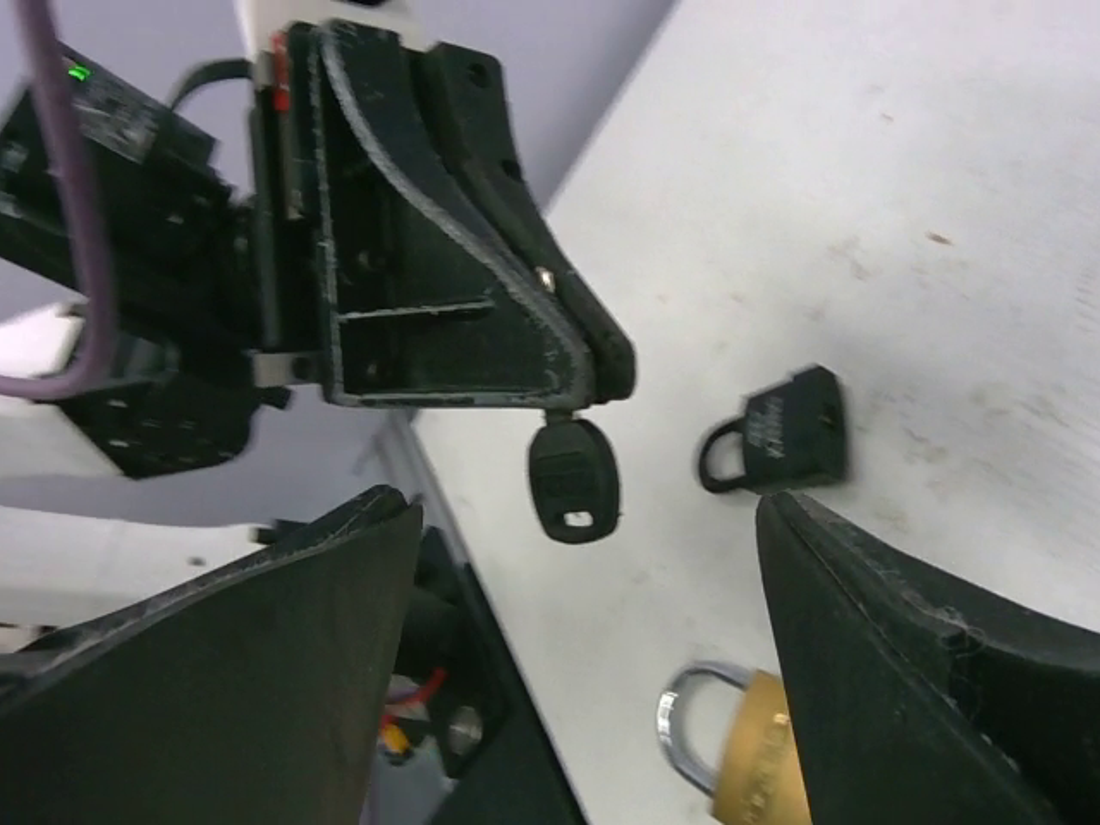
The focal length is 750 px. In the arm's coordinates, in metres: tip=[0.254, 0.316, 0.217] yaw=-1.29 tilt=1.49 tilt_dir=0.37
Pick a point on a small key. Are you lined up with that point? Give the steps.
Small key: pixel (571, 456)
Spot straight below the gripper: (1015, 676)
Error right in the image ≈ -0.009 m
Error up in the image ≈ 0.016 m
Image right, in the arm's axes = (cos(yaw), sin(yaw)) = (cos(-1.29), sin(-1.29)) = (0.277, -0.961)
Image up, in the arm's axes = (-sin(yaw), cos(yaw)) = (0.961, 0.277)
Move = error right * image right + error up * image up = -0.009 * (0.277, -0.961) + 0.016 * (0.961, 0.277) = (0.013, 0.013) m
Goal = tip + move = (0.254, 0.316) + (0.013, 0.013) = (0.267, 0.329) m
Length of the move = sqrt(0.013^2 + 0.013^2) = 0.018 m
Lined up (within 0.02 m)? 0.018 < 0.02, so yes
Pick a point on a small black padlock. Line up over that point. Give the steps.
Small black padlock: pixel (789, 428)
Spot straight below the gripper: (1015, 676)
Error right in the image ≈ -0.058 m
Error up in the image ≈ 0.122 m
Image right, in the arm's axes = (cos(yaw), sin(yaw)) = (cos(-1.29), sin(-1.29)) = (0.277, -0.961)
Image up, in the arm's axes = (-sin(yaw), cos(yaw)) = (0.961, 0.277)
Move = error right * image right + error up * image up = -0.058 * (0.277, -0.961) + 0.122 * (0.961, 0.277) = (0.101, 0.090) m
Goal = tip + move = (0.254, 0.316) + (0.101, 0.090) = (0.355, 0.406) m
Length of the move = sqrt(0.101^2 + 0.090^2) = 0.135 m
Already lined up (within 0.02 m)? 0.135 >= 0.02, so no
